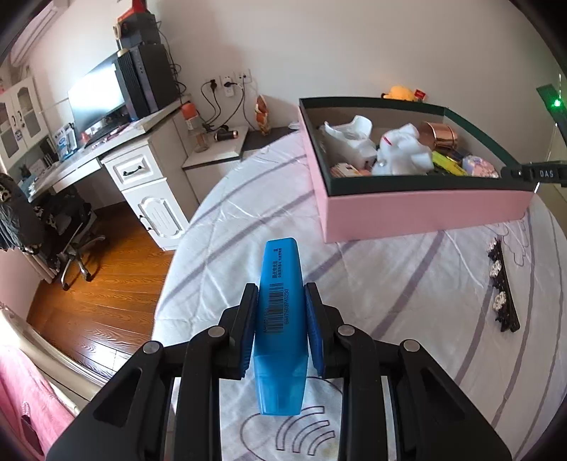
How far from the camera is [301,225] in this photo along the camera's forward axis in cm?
18.5

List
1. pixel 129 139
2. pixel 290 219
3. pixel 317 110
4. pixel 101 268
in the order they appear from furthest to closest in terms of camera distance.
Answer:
pixel 101 268 > pixel 129 139 > pixel 317 110 > pixel 290 219

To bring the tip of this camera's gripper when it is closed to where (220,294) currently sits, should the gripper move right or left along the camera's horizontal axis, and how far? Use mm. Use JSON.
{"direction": "left", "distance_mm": 40}

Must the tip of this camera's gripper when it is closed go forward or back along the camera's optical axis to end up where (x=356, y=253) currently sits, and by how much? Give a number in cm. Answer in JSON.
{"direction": "forward", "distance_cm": 2.8}

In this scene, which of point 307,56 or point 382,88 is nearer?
point 307,56

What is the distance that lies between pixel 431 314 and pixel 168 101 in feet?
3.982

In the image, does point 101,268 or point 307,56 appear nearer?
point 307,56

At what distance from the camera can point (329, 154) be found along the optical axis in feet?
0.690

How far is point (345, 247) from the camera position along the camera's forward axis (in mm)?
164

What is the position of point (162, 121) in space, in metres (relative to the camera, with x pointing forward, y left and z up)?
(0.792, 0.523, 0.505)

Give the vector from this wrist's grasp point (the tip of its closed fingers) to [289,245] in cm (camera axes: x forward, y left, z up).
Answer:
(0.9, -0.8, 2.7)

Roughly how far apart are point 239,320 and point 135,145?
906 millimetres

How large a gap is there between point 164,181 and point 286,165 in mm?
775

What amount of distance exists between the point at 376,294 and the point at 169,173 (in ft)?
3.136

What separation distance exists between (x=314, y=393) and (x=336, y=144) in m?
0.207

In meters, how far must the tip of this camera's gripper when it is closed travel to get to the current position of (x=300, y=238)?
0.057

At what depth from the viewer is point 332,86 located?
3.266ft

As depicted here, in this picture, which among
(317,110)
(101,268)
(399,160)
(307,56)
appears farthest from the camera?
(101,268)

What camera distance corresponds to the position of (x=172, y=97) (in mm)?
876

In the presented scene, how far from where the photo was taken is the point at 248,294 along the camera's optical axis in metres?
0.100

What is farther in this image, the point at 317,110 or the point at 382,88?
the point at 382,88

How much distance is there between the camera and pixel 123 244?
1291 millimetres

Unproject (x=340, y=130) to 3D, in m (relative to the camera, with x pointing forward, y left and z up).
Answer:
(0.210, -0.066, 0.110)

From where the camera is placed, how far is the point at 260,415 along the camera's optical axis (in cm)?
9.0

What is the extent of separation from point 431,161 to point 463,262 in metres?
0.089

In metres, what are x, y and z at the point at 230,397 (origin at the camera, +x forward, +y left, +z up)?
(0.098, 0.028, -0.095)

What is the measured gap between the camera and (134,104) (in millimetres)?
719
